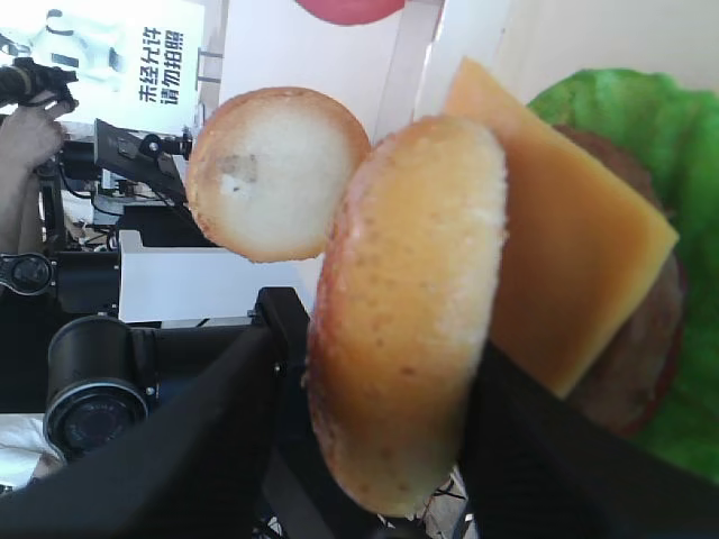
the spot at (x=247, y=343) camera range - 4 inches
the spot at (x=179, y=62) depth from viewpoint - 100 inches
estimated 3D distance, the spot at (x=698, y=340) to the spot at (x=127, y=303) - 35 inches
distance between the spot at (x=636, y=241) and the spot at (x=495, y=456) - 2 inches
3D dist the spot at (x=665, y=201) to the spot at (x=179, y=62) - 107 inches
